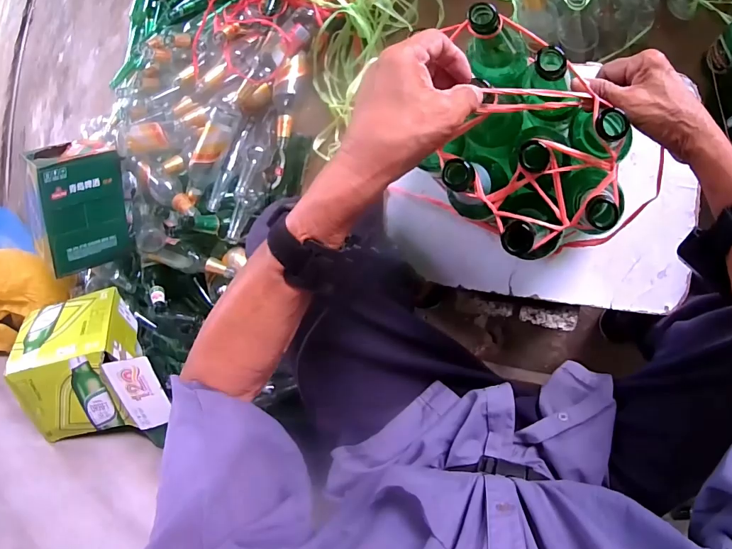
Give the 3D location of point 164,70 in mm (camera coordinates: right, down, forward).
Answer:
(-510, -506, 929)

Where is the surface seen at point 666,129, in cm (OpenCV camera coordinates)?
(23.2, -10.7, 26.5)

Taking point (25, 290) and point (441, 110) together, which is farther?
point (25, 290)

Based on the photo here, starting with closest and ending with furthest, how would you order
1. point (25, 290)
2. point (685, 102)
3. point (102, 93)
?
point (685, 102) → point (25, 290) → point (102, 93)

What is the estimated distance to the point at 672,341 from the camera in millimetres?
383

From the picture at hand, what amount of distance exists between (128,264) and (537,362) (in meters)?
1.108

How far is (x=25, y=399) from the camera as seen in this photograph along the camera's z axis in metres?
0.708

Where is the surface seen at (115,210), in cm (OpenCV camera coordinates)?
(-59.4, -14.3, 90.6)

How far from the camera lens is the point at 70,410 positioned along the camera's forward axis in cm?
77.4

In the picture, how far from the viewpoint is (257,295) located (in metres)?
0.301

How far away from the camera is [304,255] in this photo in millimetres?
292

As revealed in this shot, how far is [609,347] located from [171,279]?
0.960 m

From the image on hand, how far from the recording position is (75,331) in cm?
80.6

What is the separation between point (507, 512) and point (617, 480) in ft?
0.527

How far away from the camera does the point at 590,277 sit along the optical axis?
539 mm

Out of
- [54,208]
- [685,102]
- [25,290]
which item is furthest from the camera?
[25,290]

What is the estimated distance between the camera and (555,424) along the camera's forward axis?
0.405 meters

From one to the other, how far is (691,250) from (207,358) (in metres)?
0.412

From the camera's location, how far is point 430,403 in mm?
463

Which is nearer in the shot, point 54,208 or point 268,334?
point 268,334

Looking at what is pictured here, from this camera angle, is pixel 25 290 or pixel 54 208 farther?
pixel 25 290

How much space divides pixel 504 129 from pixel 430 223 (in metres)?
0.218

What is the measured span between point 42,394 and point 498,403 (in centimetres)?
90.2
